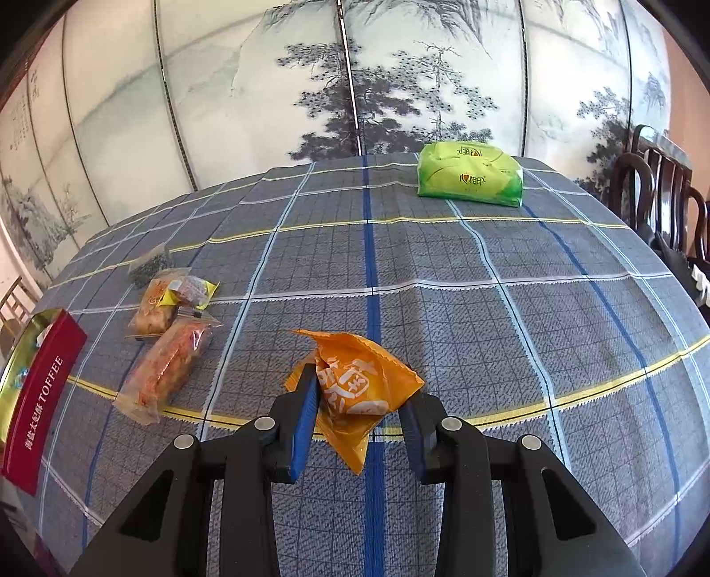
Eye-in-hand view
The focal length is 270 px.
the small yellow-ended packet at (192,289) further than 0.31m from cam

no

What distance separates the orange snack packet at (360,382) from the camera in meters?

around 0.102m

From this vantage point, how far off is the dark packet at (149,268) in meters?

around 0.261m

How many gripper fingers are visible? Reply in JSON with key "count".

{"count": 2}

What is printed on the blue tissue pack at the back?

The pack is green, not blue, with red and white markings.

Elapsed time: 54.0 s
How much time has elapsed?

The elapsed time is 54.0 s.

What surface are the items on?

A table with a plaid cloth

